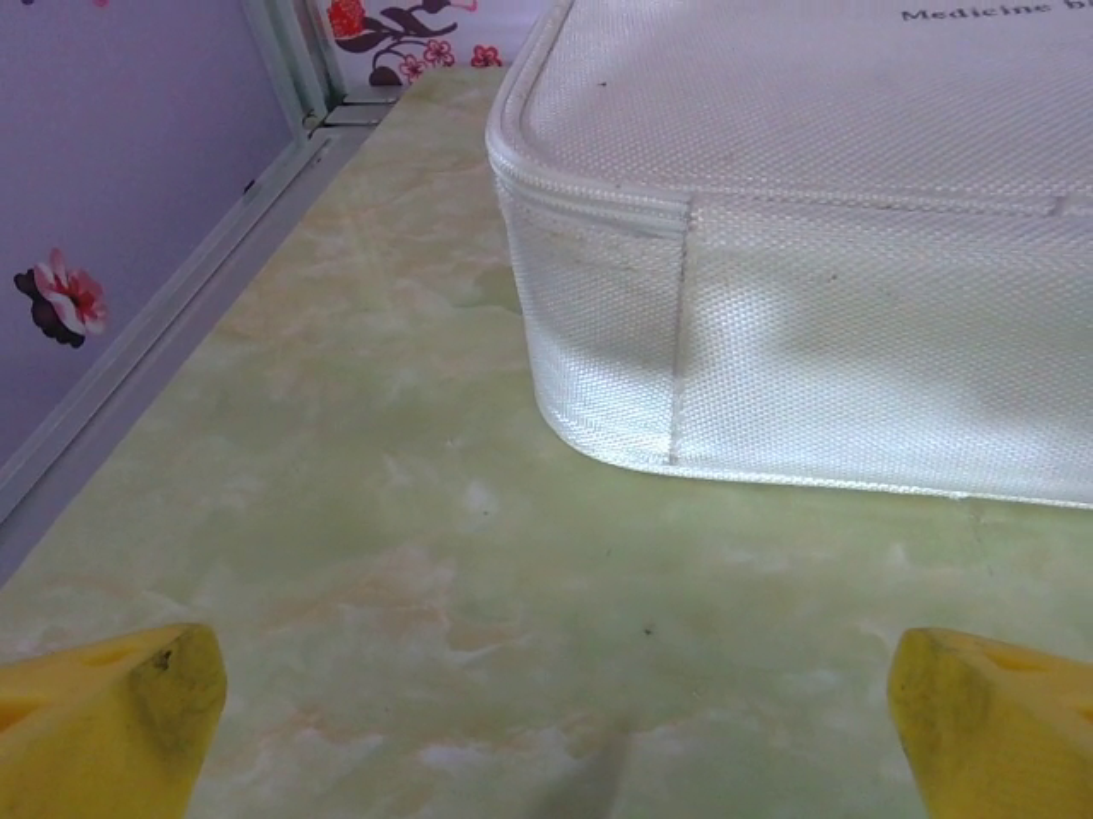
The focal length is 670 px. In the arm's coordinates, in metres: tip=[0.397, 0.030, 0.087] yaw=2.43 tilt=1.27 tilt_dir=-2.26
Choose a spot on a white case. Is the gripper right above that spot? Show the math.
White case: pixel (822, 256)
Going straight down, the gripper lands at: (581, 771)
Error right in the picture ≈ 0.054 m
Error up in the picture ≈ 0.072 m
Picture right, in the arm's axes = (cos(yaw), sin(yaw)) = (cos(2.43), sin(2.43)) = (-0.757, 0.653)
Picture up, in the arm's axes = (-sin(yaw), cos(yaw)) = (-0.653, -0.757)
Move = error right × picture right + error up × picture up = 0.054 × (-0.757, 0.653) + 0.072 × (-0.653, -0.757) = (-0.088, -0.019) m
New position = tip + move = (0.397, 0.030) + (-0.088, -0.019) = (0.309, 0.011) m
Distance to move = √((-0.088)² + (-0.019)²) = 0.090 m
Lined up (within 0.02 m)? 0.090 ≥ 0.02, so no
